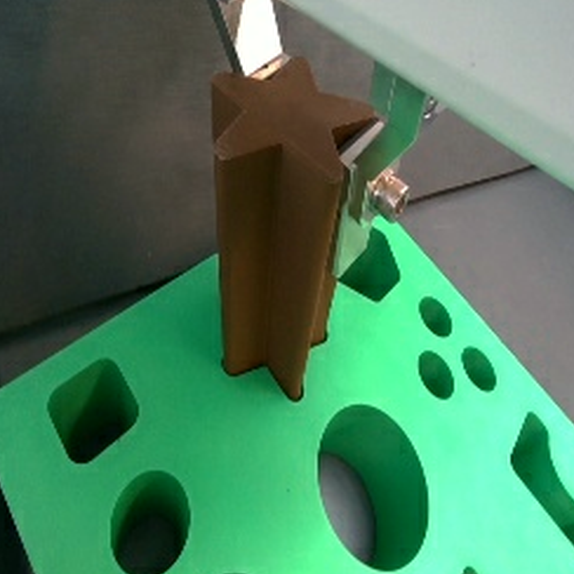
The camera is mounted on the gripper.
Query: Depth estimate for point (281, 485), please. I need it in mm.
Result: 143 mm
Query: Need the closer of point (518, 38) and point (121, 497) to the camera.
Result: Point (518, 38)
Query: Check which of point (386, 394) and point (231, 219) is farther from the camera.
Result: Point (386, 394)
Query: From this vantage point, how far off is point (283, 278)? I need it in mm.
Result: 132 mm
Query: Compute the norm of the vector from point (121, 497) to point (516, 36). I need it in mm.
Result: 147 mm
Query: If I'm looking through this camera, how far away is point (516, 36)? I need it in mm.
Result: 61 mm
